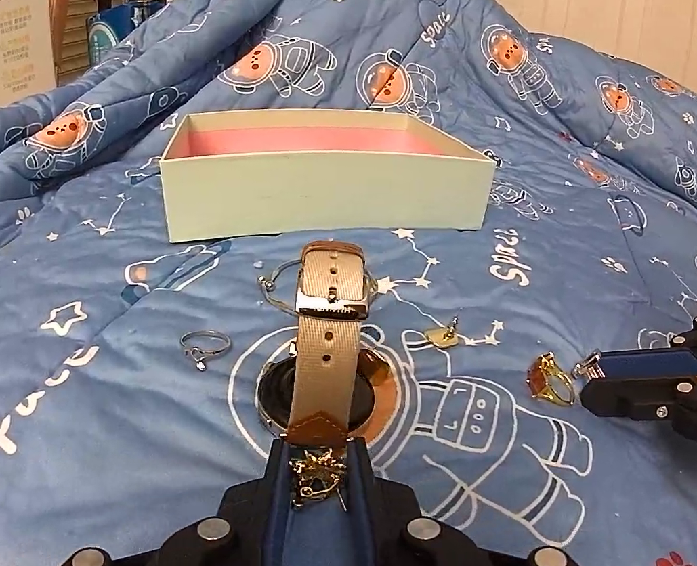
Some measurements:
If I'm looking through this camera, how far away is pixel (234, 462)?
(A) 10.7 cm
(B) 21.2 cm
(A)
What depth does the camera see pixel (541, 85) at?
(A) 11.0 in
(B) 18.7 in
(B)
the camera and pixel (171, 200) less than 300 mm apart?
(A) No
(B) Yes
(B)
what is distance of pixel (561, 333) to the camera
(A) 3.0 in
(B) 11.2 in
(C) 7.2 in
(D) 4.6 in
(C)
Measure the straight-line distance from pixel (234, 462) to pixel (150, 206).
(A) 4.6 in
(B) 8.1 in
(B)
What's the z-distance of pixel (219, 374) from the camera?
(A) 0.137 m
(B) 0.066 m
(A)
